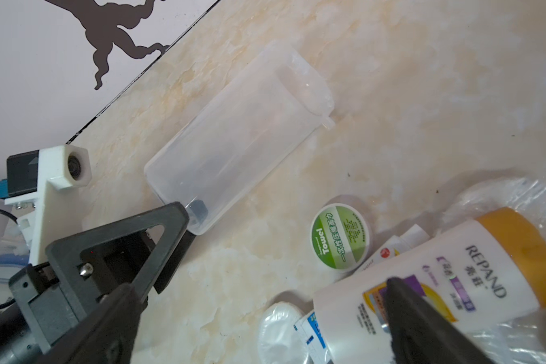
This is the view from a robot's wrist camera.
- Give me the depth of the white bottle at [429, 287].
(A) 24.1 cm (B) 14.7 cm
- B
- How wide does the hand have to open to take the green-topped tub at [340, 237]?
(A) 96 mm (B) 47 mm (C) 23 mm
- B
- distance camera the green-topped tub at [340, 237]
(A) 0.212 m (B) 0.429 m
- A
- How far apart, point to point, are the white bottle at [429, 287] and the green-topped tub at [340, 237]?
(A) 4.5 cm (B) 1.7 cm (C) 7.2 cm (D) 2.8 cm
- C
